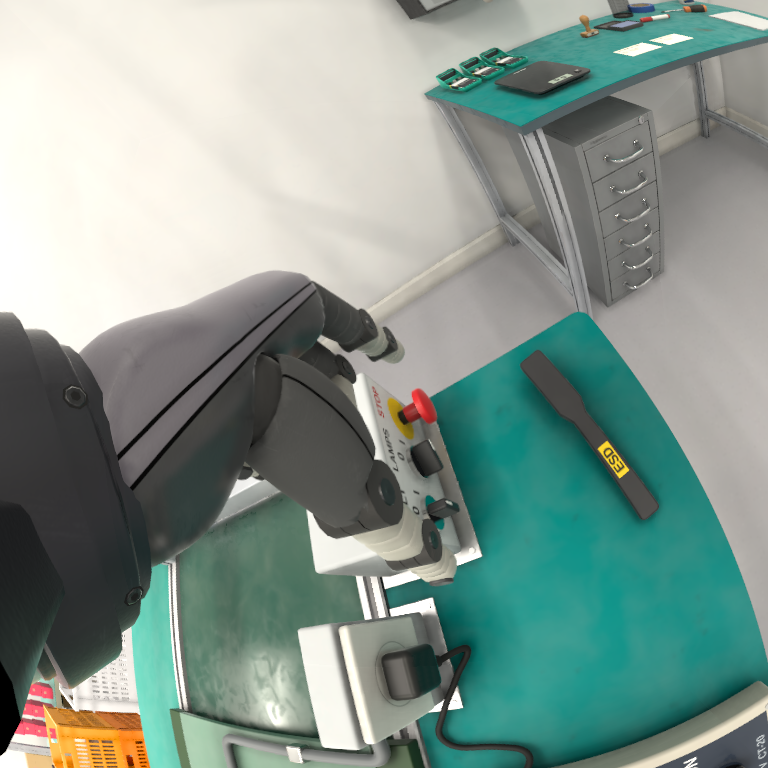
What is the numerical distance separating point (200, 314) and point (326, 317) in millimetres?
71

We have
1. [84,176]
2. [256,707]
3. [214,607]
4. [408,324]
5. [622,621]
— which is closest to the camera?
[622,621]

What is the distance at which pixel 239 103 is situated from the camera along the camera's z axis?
0.82 metres

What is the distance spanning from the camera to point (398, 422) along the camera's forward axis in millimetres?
312

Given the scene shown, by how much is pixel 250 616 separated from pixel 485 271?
1.45m

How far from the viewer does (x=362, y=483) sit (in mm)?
90

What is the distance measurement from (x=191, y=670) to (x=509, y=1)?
74.19 inches

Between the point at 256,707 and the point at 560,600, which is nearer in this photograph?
the point at 560,600

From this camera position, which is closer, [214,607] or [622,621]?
[622,621]

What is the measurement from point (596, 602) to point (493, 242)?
148.9 cm

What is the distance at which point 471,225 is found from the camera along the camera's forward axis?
1.37m

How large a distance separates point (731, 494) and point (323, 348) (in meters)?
1.09

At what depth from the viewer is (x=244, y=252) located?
1.25 metres

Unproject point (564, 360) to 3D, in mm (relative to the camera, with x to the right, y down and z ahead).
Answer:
(171, -22, 312)

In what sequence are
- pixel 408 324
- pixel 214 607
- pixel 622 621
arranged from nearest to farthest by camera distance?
pixel 622 621 → pixel 214 607 → pixel 408 324

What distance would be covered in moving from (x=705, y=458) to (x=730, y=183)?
125.9 centimetres

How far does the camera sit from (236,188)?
1.05 metres

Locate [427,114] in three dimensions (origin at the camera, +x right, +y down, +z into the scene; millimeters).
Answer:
(148, -914, 980)

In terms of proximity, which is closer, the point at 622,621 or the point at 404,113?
the point at 622,621

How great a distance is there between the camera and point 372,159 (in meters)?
1.08

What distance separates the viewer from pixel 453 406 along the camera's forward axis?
361 mm

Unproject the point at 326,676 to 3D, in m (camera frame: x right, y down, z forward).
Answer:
(-0.036, 0.182, 0.170)

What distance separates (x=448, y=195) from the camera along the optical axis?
124.4 cm
